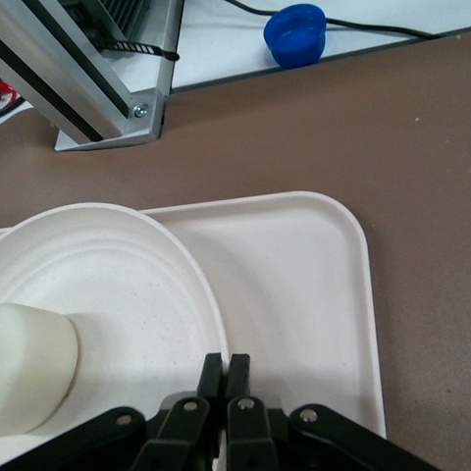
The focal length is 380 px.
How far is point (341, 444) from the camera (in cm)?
9.6
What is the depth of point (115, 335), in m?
0.20
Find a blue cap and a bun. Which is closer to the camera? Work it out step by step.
Blue cap: pixel (293, 34), depth ≈ 25.9 cm
Bun: pixel (5, 368), depth ≈ 16.8 cm
Compare the depths: 16.8 < 25.9
Closer to the camera: bun
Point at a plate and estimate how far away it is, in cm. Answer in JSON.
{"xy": [122, 274], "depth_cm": 20.8}
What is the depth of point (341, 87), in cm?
23.5
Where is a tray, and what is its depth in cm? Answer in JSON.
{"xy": [299, 264], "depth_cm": 19.1}
